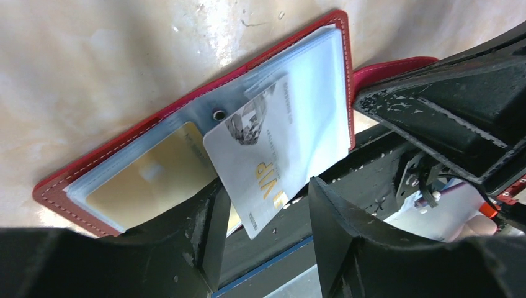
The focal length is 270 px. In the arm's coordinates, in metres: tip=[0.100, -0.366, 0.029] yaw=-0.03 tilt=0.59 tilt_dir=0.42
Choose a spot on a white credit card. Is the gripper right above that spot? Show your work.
White credit card: at (273, 155)
Going straight down, the gripper lands at: (266, 182)
Error right in the picture: about 0.007 m
Error up in the picture: about 0.015 m
Picture right, in the arm's axes = (cos(yaw), sin(yaw)) = (cos(-0.03), sin(-0.03)) = (1.000, -0.030)
Picture up, in the arm's axes = (-sin(yaw), cos(yaw)) = (0.030, 1.000)
Move = error right * picture right + error up * picture up = 0.007 * (1.000, -0.030) + 0.015 * (0.030, 1.000) = (0.007, 0.015) m
New position = tip + move = (0.100, -0.366) + (0.007, 0.015) = (0.107, -0.351) m
Distance to move = sqrt(0.007^2 + 0.015^2) = 0.017 m
Lined up (within 0.02 m)? 0.017 < 0.02, so yes
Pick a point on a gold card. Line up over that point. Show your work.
Gold card: at (148, 179)
Going straight down, the gripper lands at: (266, 182)
Error right in the picture: about -0.056 m
Error up in the picture: about 0.014 m
Picture right, in the arm's axes = (cos(yaw), sin(yaw)) = (cos(-0.03), sin(-0.03)) = (1.000, -0.030)
Picture up, in the arm's axes = (-sin(yaw), cos(yaw)) = (0.030, 1.000)
Move = error right * picture right + error up * picture up = -0.056 * (1.000, -0.030) + 0.014 * (0.030, 1.000) = (-0.056, 0.016) m
New position = tip + move = (0.100, -0.366) + (-0.056, 0.016) = (0.044, -0.350) m
Distance to move = sqrt((-0.056)^2 + 0.016^2) = 0.058 m
Lined up already (within 0.02 m)? 0.058 >= 0.02, so no
